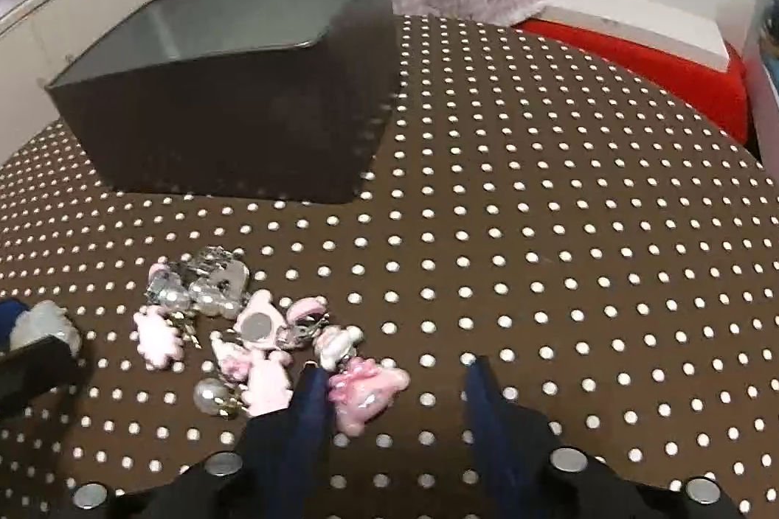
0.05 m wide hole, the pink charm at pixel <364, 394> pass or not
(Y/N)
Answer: Y
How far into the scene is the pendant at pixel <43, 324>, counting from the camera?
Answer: approx. 14.0 cm
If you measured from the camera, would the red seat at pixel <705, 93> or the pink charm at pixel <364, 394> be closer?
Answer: the pink charm
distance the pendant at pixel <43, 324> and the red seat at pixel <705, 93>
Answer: approx. 130.3 cm
